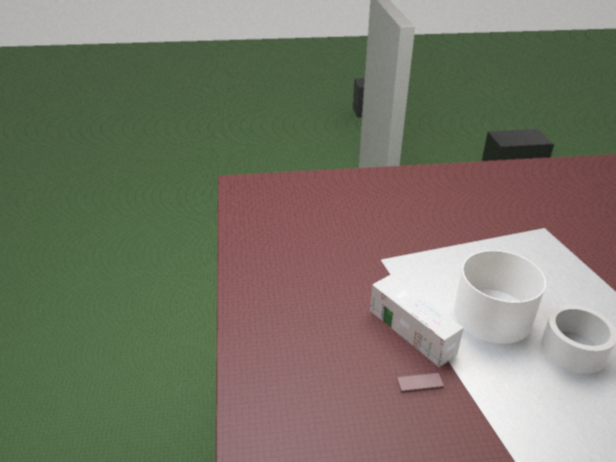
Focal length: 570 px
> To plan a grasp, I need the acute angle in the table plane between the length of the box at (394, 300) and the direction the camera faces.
38°
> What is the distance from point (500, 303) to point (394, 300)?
6.1 inches
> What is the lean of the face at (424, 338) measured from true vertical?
0°
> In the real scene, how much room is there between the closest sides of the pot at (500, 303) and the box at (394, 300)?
1.9 inches
